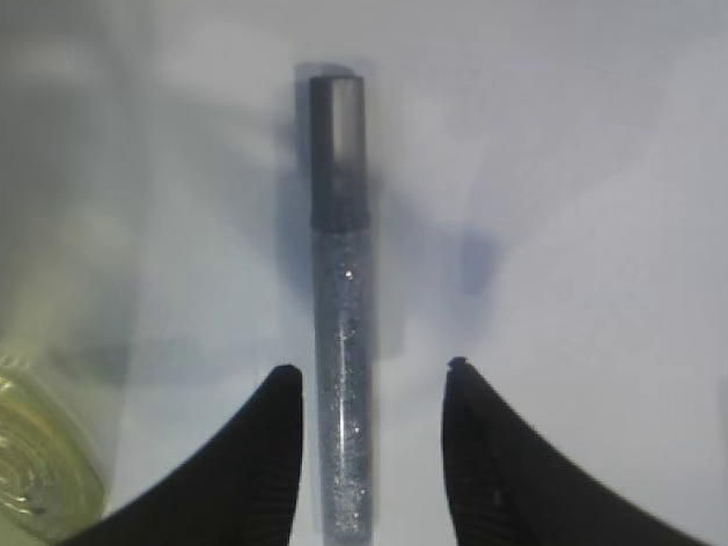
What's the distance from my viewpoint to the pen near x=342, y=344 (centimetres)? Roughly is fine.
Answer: Looks like 14 cm.
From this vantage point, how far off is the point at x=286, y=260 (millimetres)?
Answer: Maybe 139 mm.
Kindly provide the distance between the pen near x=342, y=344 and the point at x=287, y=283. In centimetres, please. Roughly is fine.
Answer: ~2 cm
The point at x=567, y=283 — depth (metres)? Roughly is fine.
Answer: That's 0.14 m.
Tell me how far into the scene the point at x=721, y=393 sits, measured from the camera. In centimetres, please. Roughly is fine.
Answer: Depth: 15 cm.
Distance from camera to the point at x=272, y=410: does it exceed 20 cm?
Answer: No
